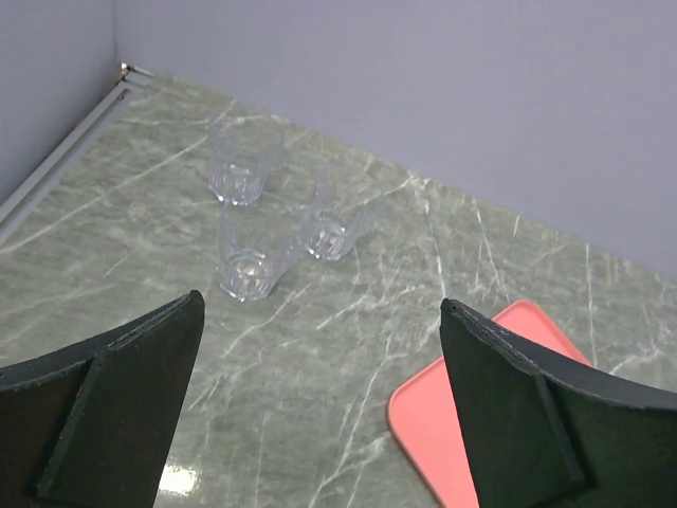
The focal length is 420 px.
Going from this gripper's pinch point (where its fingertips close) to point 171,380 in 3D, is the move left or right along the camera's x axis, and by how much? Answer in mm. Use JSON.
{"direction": "left", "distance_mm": 43}

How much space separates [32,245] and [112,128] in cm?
19.0

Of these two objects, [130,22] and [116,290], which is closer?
[116,290]

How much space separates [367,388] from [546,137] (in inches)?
18.07

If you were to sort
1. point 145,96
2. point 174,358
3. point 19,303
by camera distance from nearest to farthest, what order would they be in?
point 174,358, point 19,303, point 145,96

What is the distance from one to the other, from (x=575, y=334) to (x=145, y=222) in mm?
589

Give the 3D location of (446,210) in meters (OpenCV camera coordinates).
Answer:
(0.174, -0.074, 0.654)

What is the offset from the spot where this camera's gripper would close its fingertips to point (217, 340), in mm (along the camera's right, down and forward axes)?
(-110, 63, 250)

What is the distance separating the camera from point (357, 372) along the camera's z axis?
433 millimetres

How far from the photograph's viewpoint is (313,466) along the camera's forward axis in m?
0.36

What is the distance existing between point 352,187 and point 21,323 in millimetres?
418

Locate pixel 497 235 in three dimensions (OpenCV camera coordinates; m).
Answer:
(0.258, -0.034, 0.663)

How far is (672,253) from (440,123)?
0.51 meters

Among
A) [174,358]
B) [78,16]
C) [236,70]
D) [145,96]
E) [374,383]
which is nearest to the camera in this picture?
[174,358]

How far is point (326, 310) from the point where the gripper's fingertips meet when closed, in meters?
0.32

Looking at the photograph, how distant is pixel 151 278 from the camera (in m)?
0.41

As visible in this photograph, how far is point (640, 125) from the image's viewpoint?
577mm

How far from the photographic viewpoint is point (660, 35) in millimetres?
493

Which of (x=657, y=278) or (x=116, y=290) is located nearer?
(x=116, y=290)

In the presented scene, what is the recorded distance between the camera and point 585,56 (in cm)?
52.1

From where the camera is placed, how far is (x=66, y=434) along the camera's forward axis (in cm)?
7.6

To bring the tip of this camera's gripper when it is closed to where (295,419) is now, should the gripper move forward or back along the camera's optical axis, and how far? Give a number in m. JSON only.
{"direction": "forward", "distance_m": 0.232}

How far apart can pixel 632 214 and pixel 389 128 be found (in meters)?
0.44

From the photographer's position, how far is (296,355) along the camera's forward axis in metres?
0.42

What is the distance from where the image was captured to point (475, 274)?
58.8 centimetres

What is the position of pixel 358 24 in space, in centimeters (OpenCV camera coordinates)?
(2.7, -29.9, 52.9)

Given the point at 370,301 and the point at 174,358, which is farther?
the point at 370,301
